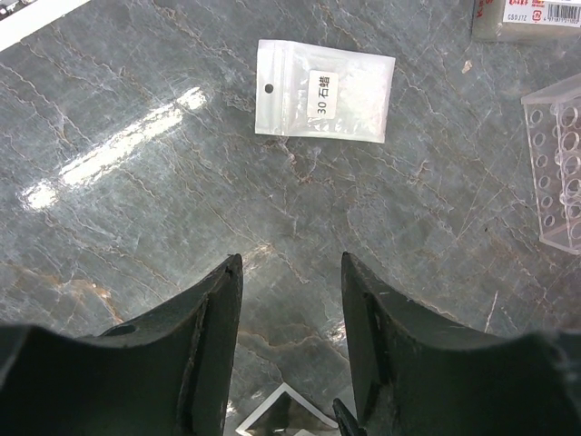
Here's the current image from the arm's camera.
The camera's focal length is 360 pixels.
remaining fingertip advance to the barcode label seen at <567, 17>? I'd say 17.7cm.
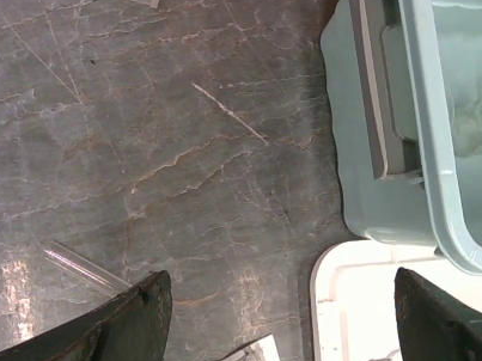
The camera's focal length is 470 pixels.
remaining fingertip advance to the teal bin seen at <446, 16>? I'd say 29.6cm.
